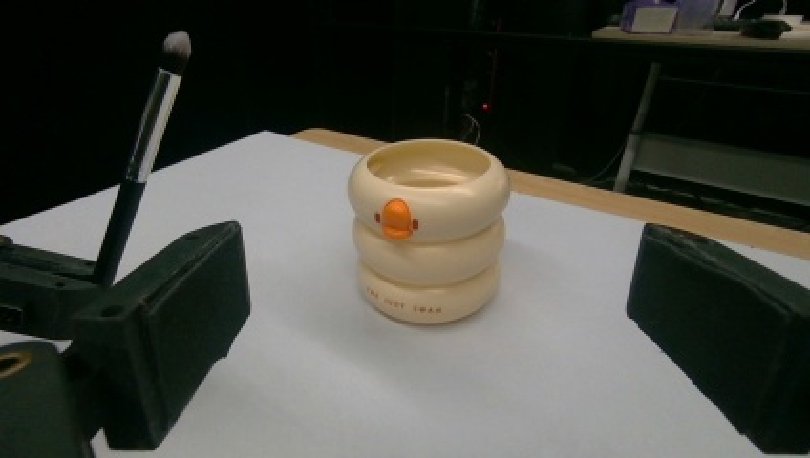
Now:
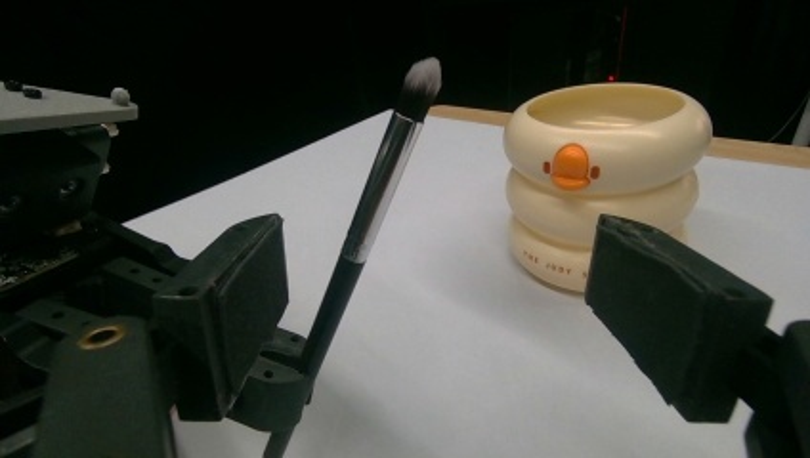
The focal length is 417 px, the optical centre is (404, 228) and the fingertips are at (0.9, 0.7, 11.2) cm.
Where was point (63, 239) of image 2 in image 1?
out of view
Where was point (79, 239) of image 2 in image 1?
out of view
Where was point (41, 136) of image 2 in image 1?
out of view
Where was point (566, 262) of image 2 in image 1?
[401, 297]
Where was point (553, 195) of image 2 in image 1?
[387, 241]
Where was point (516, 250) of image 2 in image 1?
[362, 286]
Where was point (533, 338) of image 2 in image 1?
[370, 368]
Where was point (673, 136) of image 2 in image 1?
[481, 193]
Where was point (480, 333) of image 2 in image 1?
[323, 365]
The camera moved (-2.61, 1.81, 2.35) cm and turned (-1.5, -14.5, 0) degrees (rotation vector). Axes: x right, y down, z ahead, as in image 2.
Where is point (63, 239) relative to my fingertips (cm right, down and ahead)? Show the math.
Match in image 1: out of view, so can't triangulate
Estimated depth ≈ 15.6 cm
Right of the camera = (x - centre x) · depth / focal length = (63 - 404) · 15.6 / 417 = -12.8 cm
Down from the camera = (y - centre y) · depth / focal length = (239 - 228) · 15.6 / 417 = 0.4 cm
Offset = (right, down, depth) - fingertips = (-12.8, 0.4, 15.6) - (0.9, 0.7, 11.2) = (-13.7, -0.3, 4.4) cm
If I closed now, would that point be between the fingertips? no
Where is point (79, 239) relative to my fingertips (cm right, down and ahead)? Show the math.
Match in image 1: out of view, so can't triangulate
Estimated depth ≈ 15.9 cm
Right of the camera = (x - centre x) · depth / focal length = (79 - 404) · 15.9 / 417 = -12.4 cm
Down from the camera = (y - centre y) · depth / focal length = (239 - 228) · 15.9 / 417 = 0.4 cm
Offset = (right, down, depth) - fingertips = (-12.4, 0.4, 15.9) - (0.9, 0.7, 11.2) = (-13.3, -0.3, 4.7) cm
If I closed now, would that point be between the fingertips? no
